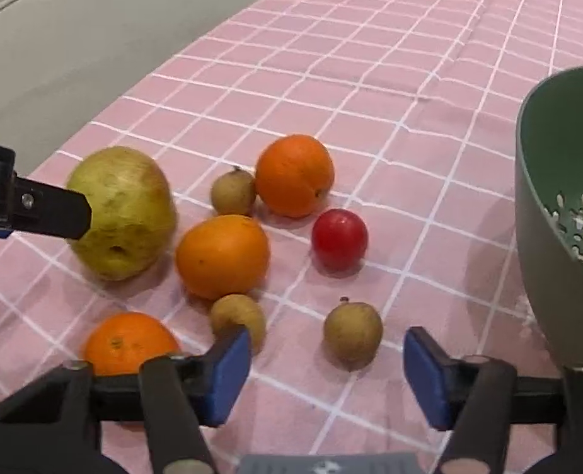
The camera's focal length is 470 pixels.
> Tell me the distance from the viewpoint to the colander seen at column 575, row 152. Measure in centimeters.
22 cm
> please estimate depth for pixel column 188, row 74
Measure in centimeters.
39 cm
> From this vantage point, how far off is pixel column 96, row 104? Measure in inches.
16 in
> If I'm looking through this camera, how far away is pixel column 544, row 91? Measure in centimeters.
19 cm
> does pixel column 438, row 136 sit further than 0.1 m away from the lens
yep
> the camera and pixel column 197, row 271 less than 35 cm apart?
yep
